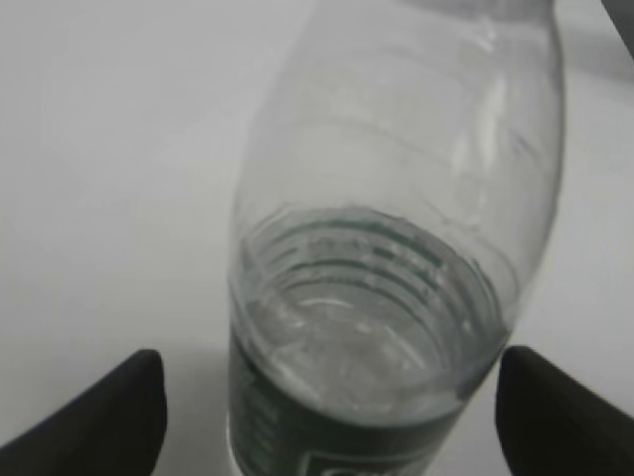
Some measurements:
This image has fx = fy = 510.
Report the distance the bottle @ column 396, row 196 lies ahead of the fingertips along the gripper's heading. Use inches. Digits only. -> 6.3
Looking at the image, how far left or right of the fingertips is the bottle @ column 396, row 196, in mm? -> 36 right
